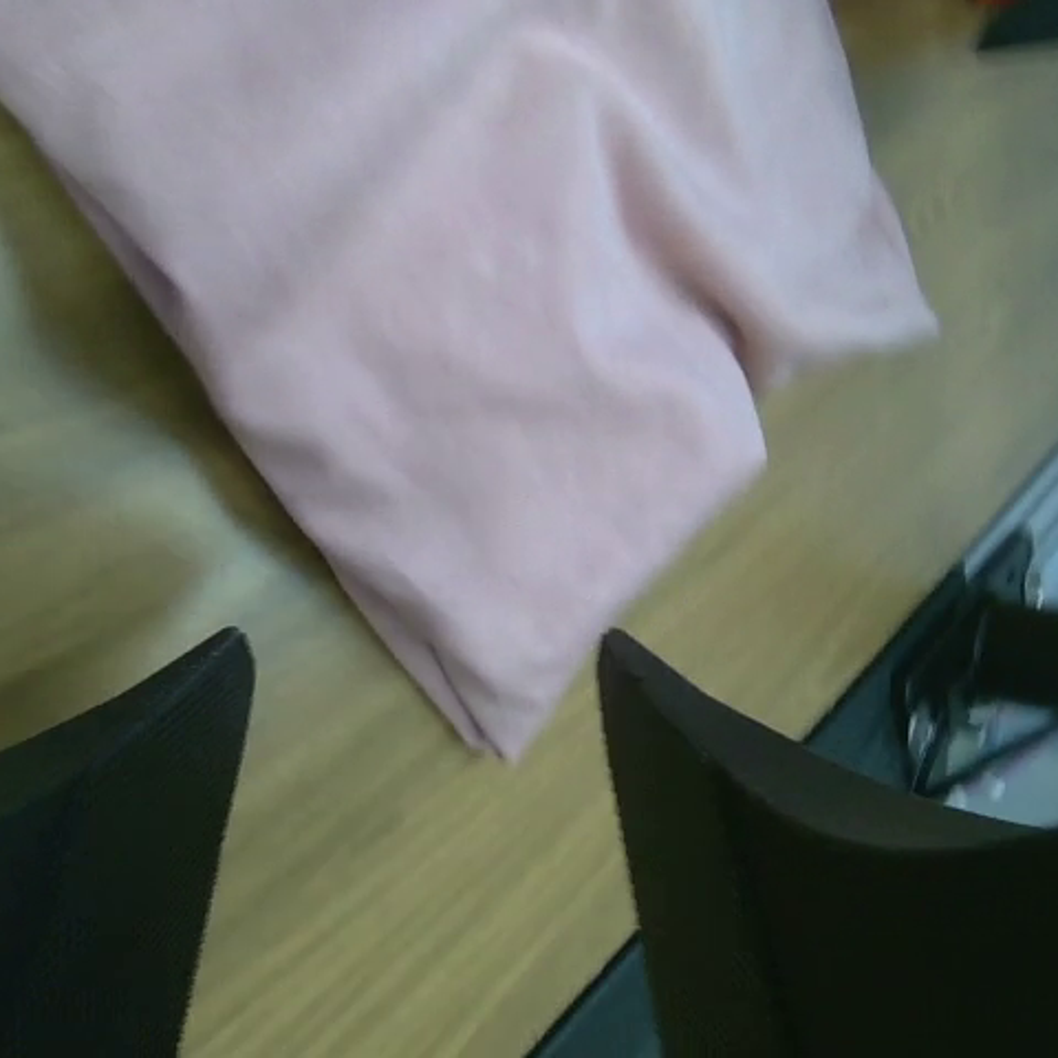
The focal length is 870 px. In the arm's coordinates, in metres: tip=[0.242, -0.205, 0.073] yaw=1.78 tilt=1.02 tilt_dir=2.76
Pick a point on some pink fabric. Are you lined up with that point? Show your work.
Pink fabric: at (486, 258)
Where the gripper would land, going straight down: (251, 607)
Offset right in the image ~ 0.039 m
Offset up in the image ~ 0.076 m
Image right, in the arm's axes = (cos(yaw), sin(yaw)) = (cos(1.78), sin(1.78)) = (-0.208, 0.978)
Image up, in the arm's axes = (-sin(yaw), cos(yaw)) = (-0.978, -0.208)
Move = offset right * image right + offset up * image up = 0.039 * (-0.208, 0.978) + 0.076 * (-0.978, -0.208) = (-0.082, 0.022) m
Target = tip + move = (0.242, -0.205) + (-0.082, 0.022) = (0.160, -0.183) m
Distance to move = sqrt((-0.082)**2 + 0.022**2) = 0.085 m
Lined up (within 0.02 m)? 0.085 >= 0.02, so no
